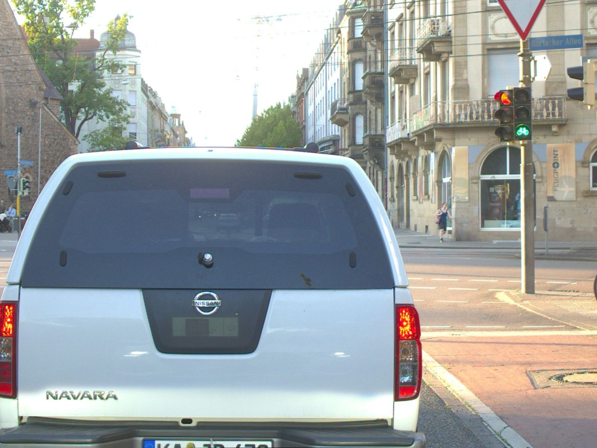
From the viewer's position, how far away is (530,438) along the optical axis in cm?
838

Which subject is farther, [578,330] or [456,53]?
[456,53]

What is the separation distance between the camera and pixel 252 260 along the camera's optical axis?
20.2ft

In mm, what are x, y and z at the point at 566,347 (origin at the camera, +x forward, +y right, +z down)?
(12849, 2682, 1228)

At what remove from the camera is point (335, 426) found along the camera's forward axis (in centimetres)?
508

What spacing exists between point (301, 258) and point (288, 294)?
2.32 ft

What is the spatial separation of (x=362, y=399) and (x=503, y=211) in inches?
1858

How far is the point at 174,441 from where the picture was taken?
5036mm

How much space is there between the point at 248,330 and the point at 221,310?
136mm

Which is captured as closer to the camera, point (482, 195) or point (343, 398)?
point (343, 398)

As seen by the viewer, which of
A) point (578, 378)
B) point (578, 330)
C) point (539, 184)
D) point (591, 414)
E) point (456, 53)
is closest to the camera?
point (591, 414)

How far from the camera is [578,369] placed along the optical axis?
1128 centimetres

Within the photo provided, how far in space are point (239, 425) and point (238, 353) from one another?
0.28 meters

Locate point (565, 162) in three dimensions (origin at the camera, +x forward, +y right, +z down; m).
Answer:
(49.92, 10.39, -2.39)

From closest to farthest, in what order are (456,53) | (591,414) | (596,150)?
(591,414), (596,150), (456,53)

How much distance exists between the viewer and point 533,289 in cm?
2114

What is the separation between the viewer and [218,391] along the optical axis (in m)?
5.04

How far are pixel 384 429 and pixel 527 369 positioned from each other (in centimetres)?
650

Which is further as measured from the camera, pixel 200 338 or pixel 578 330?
pixel 578 330

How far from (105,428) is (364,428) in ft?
3.38

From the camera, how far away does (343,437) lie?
506 cm

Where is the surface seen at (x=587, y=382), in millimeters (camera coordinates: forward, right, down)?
(10463, 2353, 1286)

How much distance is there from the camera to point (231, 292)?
5.10 meters
